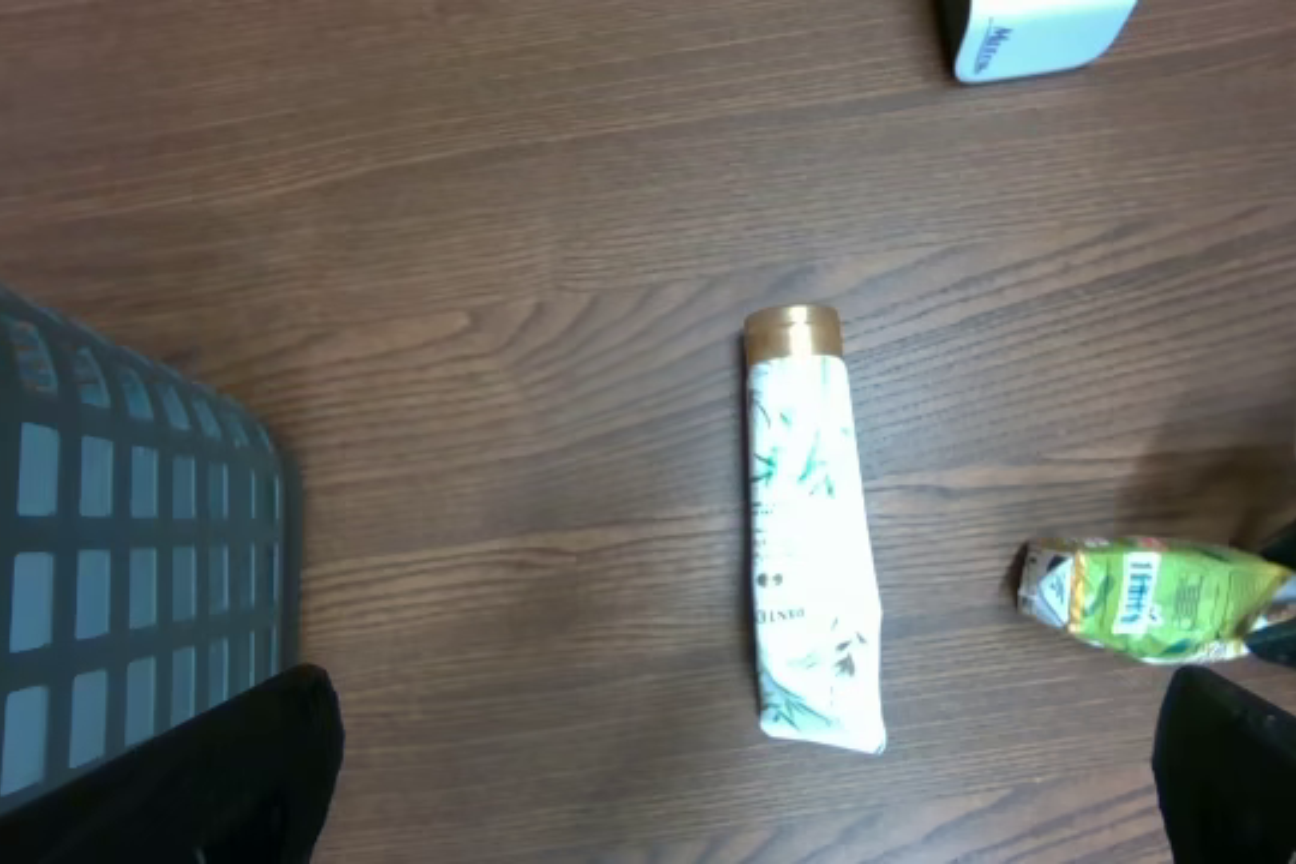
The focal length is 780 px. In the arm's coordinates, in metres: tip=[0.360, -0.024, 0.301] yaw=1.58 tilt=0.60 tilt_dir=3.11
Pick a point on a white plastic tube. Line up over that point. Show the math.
White plastic tube: at (812, 555)
Going straight down, the gripper lands at: (710, 587)
Offset right in the picture: about 0.045 m
Offset up in the picture: about 0.017 m
Picture right, in the arm's axes = (cos(yaw), sin(yaw)) = (cos(1.58), sin(1.58)) = (-0.009, 1.000)
Picture up, in the arm's axes = (-sin(yaw), cos(yaw)) = (-1.000, -0.009)
Move = offset right * picture right + offset up * picture up = 0.045 * (-0.009, 1.000) + 0.017 * (-1.000, -0.009) = (-0.017, 0.045) m
Target = tip + move = (0.360, -0.024) + (-0.017, 0.045) = (0.343, 0.021) m
Distance to move = sqrt((-0.017)^2 + 0.045^2) = 0.048 m
Lined up before the move (within 0.02 m)? 0.048 >= 0.02, so no
